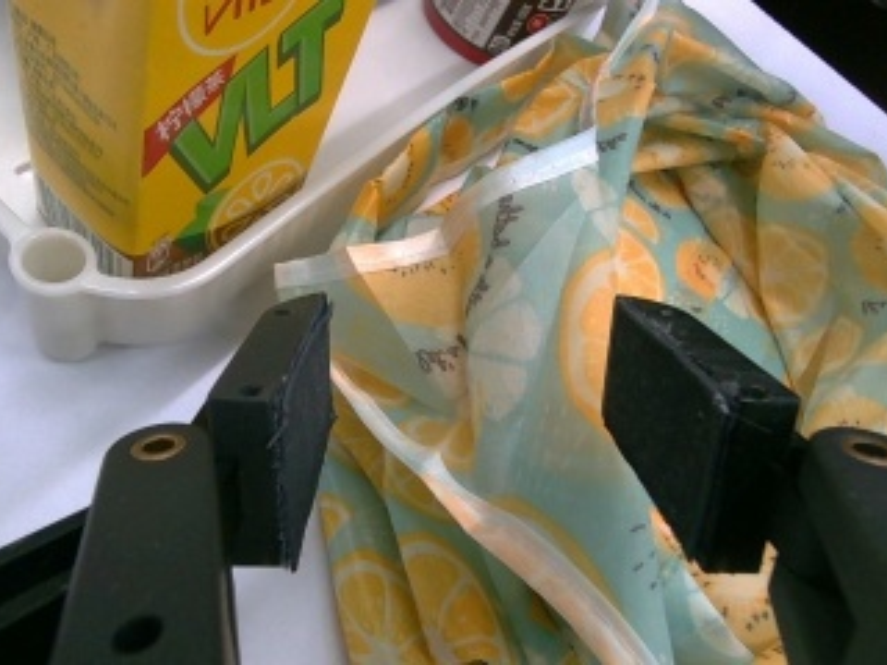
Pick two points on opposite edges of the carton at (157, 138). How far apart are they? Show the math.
Real span ≈ 7.1 cm
Edge pixels: (29, 138), (320, 138)
Apparent span = 320 - 29 = 291 px
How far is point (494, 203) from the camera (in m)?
0.135
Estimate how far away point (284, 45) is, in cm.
12.9
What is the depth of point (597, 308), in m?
0.121
